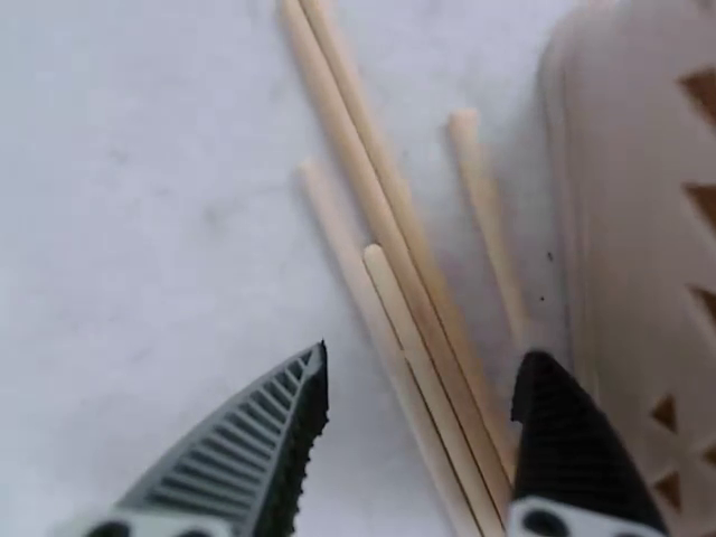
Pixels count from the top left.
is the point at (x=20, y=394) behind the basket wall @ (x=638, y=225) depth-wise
Yes
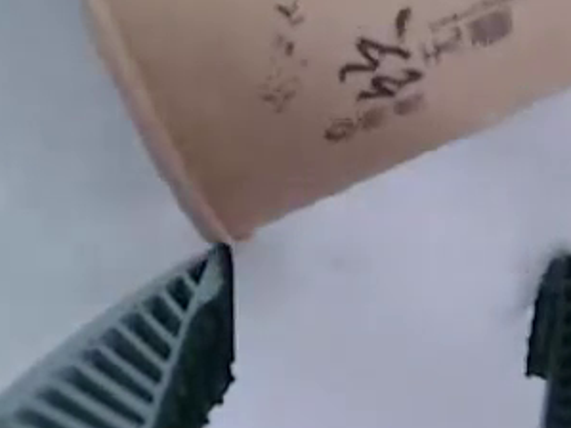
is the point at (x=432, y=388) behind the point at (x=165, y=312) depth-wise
Yes
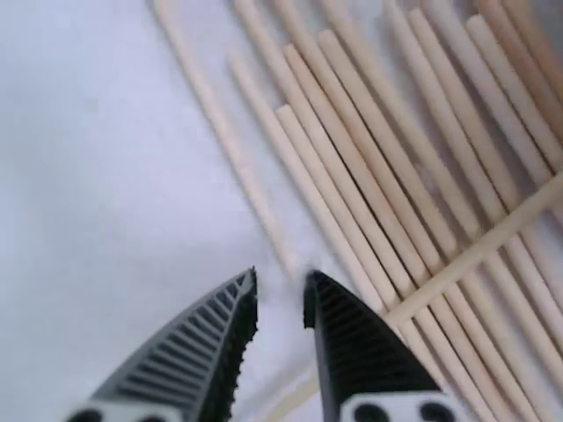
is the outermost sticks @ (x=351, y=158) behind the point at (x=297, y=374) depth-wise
No
